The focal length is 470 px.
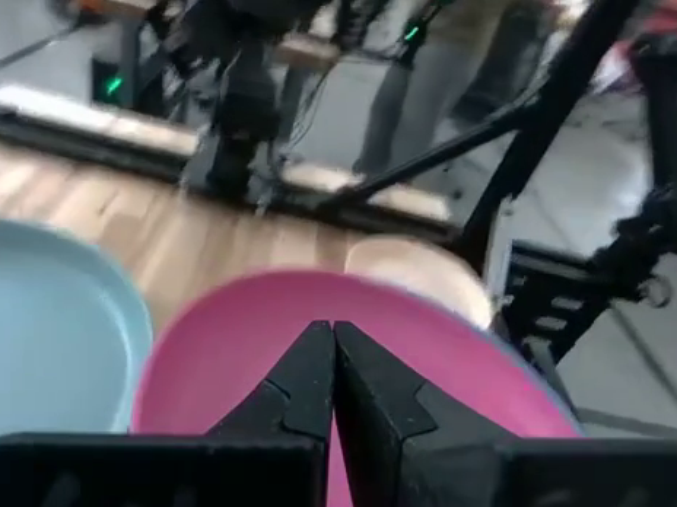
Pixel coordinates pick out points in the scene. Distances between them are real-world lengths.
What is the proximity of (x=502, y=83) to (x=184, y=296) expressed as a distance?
3.352 meters

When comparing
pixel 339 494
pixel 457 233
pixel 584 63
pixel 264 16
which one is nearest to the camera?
pixel 339 494

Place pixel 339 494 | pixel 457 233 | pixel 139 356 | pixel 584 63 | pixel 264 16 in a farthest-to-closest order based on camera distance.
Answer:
1. pixel 457 233
2. pixel 584 63
3. pixel 264 16
4. pixel 139 356
5. pixel 339 494

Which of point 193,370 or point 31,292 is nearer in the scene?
point 193,370

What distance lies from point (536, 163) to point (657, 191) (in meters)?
0.205

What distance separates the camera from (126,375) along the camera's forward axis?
208 millimetres

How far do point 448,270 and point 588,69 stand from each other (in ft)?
0.947

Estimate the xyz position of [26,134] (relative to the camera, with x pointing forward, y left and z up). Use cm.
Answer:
(61.8, 43.4, 16.6)

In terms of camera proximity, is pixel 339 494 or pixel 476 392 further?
pixel 476 392

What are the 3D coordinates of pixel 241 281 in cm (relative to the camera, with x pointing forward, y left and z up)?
(21.6, 4.5, -1.3)

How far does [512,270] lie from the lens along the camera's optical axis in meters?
0.765

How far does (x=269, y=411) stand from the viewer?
63 millimetres

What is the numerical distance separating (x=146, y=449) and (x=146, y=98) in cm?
217.2

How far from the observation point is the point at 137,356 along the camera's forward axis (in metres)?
0.213

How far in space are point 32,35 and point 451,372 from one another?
14.068ft

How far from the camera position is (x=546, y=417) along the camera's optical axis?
21.4 cm

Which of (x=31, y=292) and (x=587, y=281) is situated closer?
(x=31, y=292)

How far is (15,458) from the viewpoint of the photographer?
0.102 ft

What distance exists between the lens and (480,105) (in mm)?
3341

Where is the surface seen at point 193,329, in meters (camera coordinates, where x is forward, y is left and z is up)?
(0.195, 0.062, -0.032)

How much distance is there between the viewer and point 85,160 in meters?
0.627

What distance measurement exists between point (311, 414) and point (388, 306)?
17.9 cm

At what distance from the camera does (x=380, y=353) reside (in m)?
0.087
